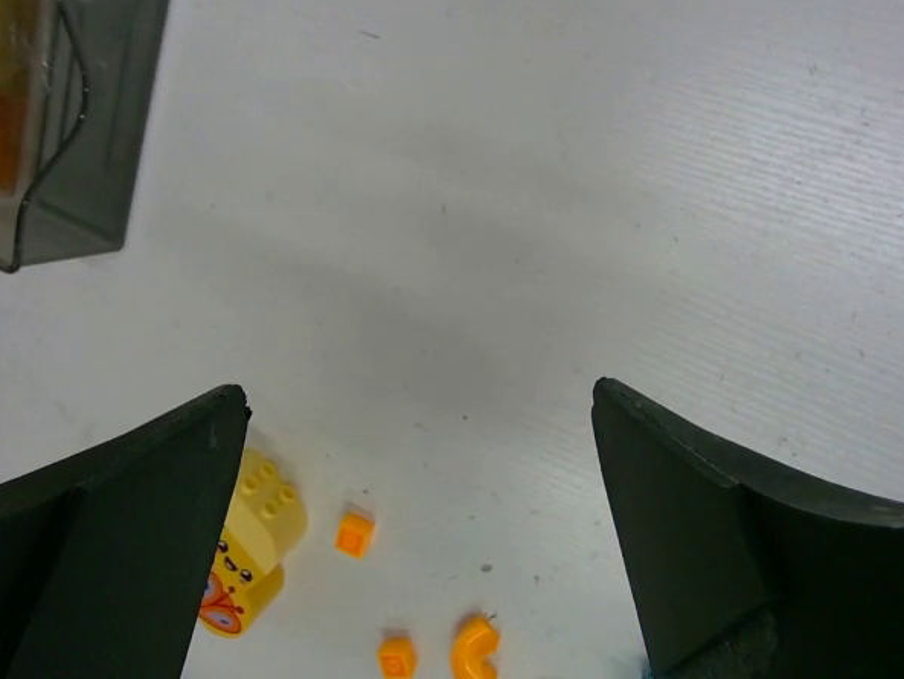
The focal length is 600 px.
Operator: Checking alignment with the small orange square at (355, 530): does the arm go left or right? Answer in JSON.
Robot: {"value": "left"}
Operator: remaining gripper advance to the small orange square at (355, 530)? (Unit: inches) Answer in JSON.
Robot: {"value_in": 1.2}
